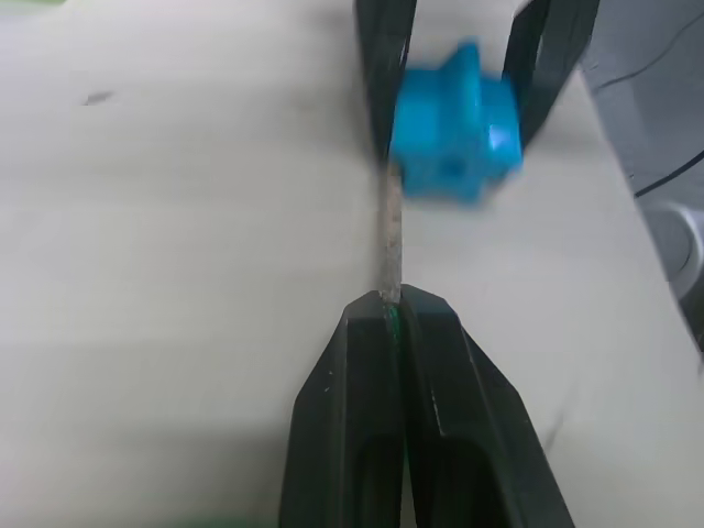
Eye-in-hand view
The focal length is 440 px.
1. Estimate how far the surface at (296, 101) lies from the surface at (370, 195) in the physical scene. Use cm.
4.5
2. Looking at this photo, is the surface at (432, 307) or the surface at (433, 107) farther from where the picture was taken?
surface at (433, 107)
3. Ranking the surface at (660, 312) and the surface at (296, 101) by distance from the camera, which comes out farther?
surface at (296, 101)
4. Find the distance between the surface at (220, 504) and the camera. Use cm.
8.4
